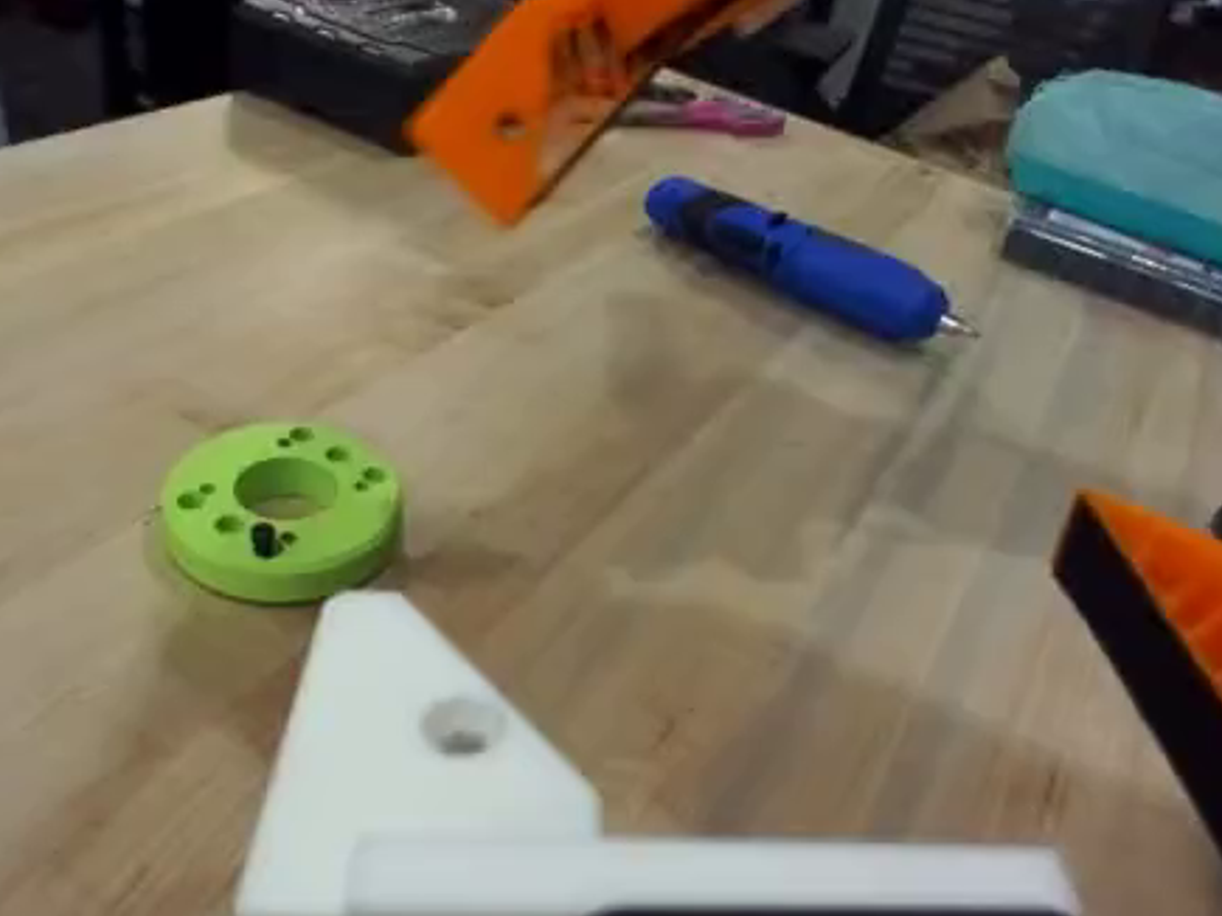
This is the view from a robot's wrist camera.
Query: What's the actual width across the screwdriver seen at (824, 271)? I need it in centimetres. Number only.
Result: 4.4
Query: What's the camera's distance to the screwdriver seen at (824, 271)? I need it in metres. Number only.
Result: 0.618
